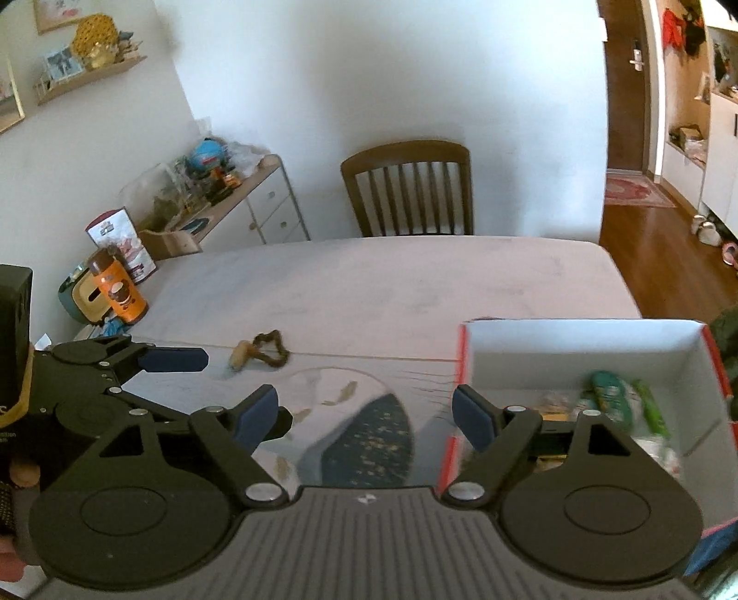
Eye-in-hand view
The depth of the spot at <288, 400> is 43.8 centimetres.
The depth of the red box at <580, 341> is 29.7 centimetres.
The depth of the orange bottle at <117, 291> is 64.0 centimetres.
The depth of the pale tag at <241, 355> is 50.0 centimetres.
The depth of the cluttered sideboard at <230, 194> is 113.4 centimetres.
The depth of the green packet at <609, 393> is 28.5 centimetres.
